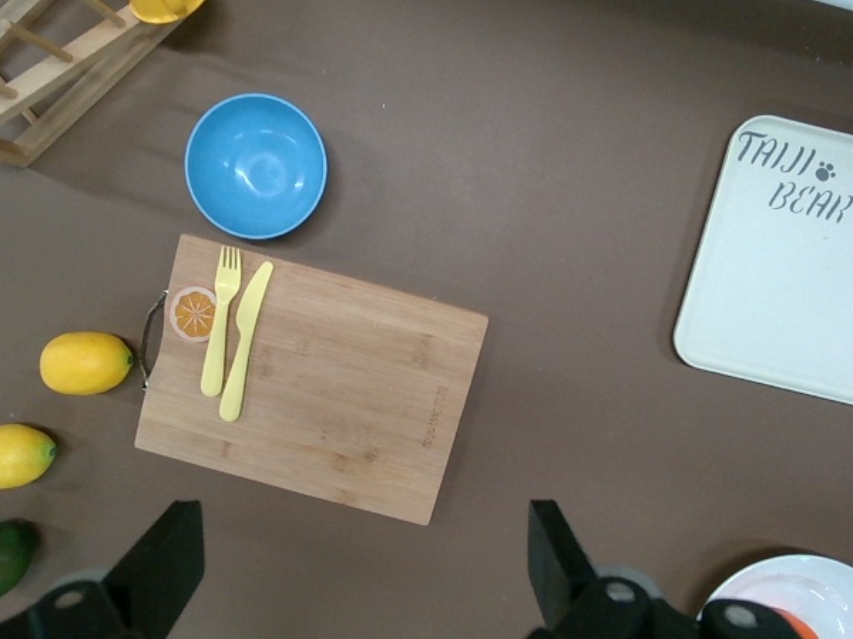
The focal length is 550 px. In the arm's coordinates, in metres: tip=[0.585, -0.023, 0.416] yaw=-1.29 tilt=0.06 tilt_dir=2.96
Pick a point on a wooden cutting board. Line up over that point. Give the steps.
Wooden cutting board: at (356, 399)
Where the gripper would land: (402, 307)
Error right in the picture ~ -0.051 m
Error up in the picture ~ -0.096 m
Picture right, in the arm's axes = (cos(yaw), sin(yaw)) = (cos(-1.29), sin(-1.29)) = (0.277, -0.961)
Picture up, in the arm's axes = (-sin(yaw), cos(yaw)) = (0.961, 0.277)
Move = error right * picture right + error up * picture up = -0.051 * (0.277, -0.961) + (-0.096) * (0.961, 0.277) = (-0.106, 0.022) m
New position = tip + move = (0.585, -0.023) + (-0.106, 0.022) = (0.479, -0.001) m
Distance to move = sqrt((-0.106)**2 + 0.022**2) = 0.108 m
Lined up before the move (within 0.02 m)? 0.108 >= 0.02, so no
